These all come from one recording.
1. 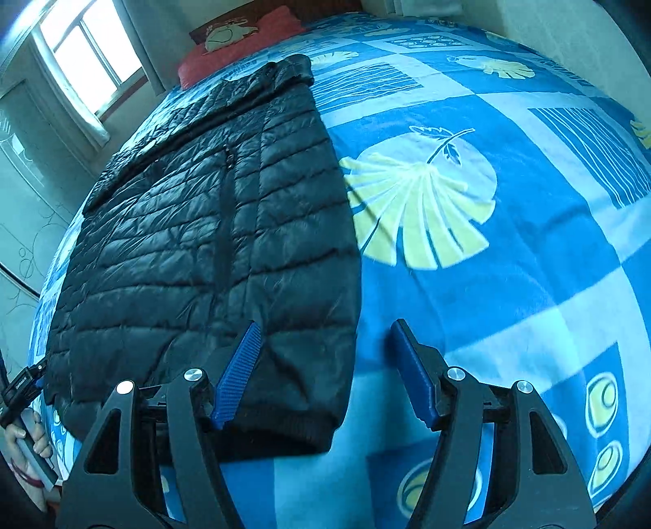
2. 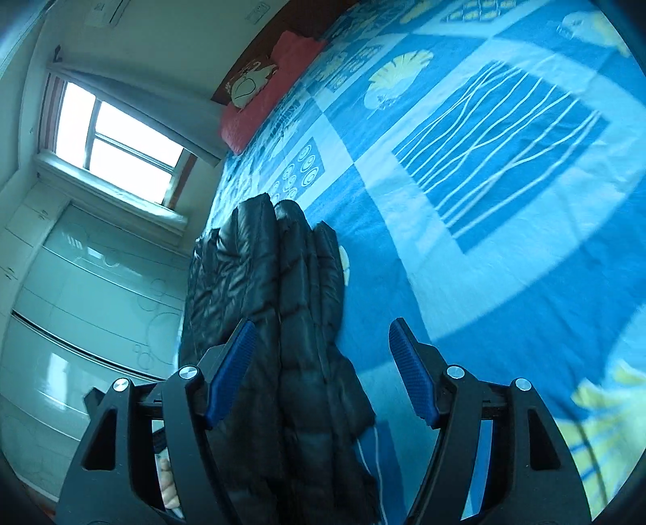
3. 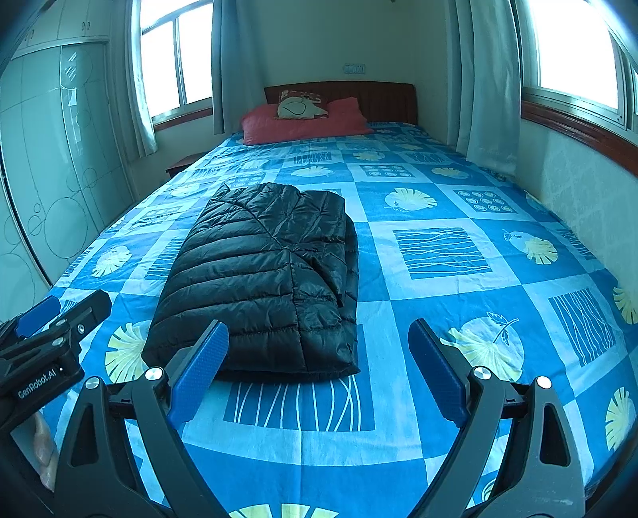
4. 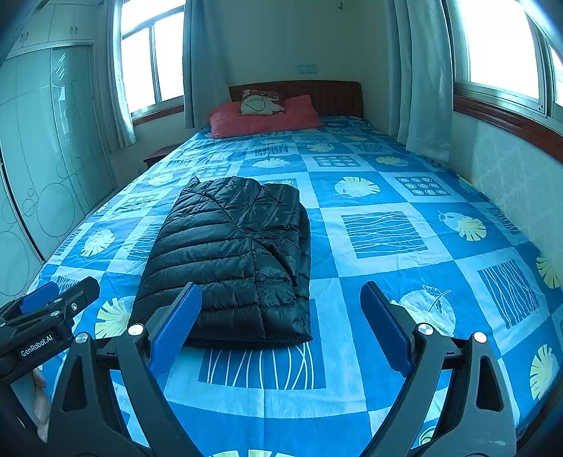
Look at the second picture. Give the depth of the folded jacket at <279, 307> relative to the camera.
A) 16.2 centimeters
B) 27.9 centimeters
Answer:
A
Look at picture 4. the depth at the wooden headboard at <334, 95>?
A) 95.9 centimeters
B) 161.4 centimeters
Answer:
B
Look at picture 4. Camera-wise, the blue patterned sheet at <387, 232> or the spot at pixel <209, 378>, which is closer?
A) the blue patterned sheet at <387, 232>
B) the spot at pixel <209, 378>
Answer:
B
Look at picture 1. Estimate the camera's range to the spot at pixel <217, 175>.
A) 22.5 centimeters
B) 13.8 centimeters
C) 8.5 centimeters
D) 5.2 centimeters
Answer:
A
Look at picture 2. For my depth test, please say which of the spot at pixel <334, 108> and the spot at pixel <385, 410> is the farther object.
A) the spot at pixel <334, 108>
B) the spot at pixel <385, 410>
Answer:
A
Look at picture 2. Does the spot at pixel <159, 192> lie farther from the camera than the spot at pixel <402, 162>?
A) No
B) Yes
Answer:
B
